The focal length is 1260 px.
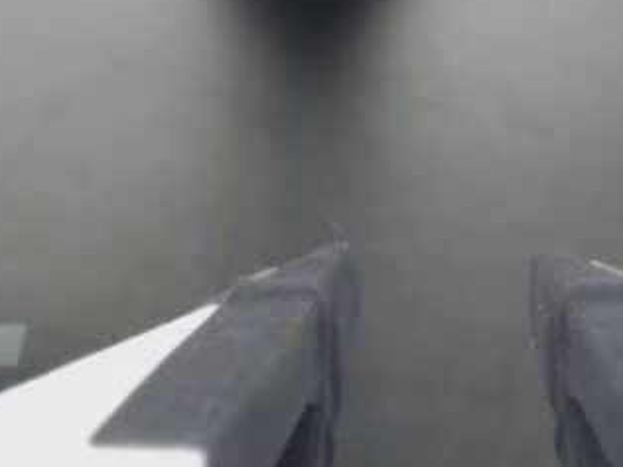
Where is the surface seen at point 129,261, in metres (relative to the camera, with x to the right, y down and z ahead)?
(-0.067, 0.010, 0.481)

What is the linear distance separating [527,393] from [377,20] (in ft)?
0.73

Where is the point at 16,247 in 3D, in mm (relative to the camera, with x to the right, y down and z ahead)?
(-109, 5, 485)

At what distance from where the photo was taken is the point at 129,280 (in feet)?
1.56

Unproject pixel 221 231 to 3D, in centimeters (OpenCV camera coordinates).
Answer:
(-3.4, -0.1, 49.3)

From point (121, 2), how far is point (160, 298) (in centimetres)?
18.5

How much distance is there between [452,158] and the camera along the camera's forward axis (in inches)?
20.70

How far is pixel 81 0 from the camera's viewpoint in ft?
1.95

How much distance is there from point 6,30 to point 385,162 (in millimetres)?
184

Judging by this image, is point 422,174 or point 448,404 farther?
point 422,174

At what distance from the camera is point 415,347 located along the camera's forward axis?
45.4 cm

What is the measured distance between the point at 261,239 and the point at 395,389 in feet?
0.28

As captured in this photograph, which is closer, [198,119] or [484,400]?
[484,400]

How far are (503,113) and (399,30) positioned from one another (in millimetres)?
73

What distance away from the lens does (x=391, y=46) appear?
579 mm

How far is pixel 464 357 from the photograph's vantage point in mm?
451

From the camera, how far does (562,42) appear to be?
1.921ft

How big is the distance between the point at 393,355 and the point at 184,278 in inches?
3.30

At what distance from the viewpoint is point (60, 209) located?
499 millimetres

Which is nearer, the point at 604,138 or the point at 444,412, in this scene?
the point at 444,412

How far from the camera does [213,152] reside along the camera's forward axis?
525mm
